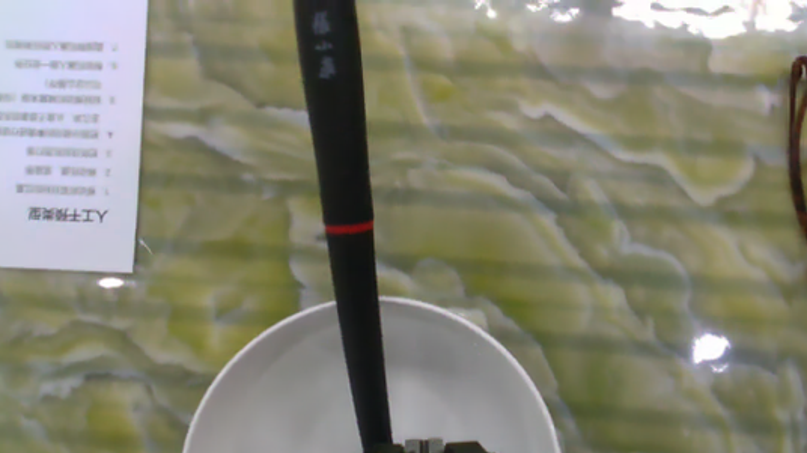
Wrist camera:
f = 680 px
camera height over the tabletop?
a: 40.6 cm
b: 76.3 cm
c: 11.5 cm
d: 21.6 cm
a
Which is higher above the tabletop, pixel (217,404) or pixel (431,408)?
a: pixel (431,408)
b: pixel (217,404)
b
